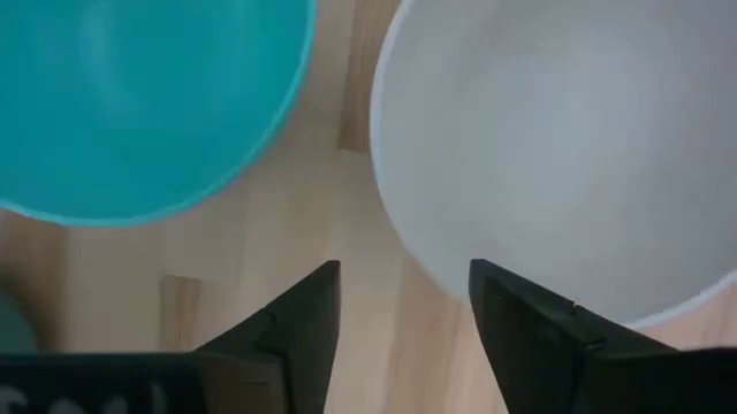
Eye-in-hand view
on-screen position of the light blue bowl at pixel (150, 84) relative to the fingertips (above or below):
above
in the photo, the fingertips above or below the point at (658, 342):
above
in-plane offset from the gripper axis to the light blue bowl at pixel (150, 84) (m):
left: 0.12, up: 0.05
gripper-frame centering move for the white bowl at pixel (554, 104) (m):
right: 0.09, up: 0.04
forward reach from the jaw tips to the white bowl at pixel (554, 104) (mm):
105
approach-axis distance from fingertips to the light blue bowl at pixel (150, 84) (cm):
10
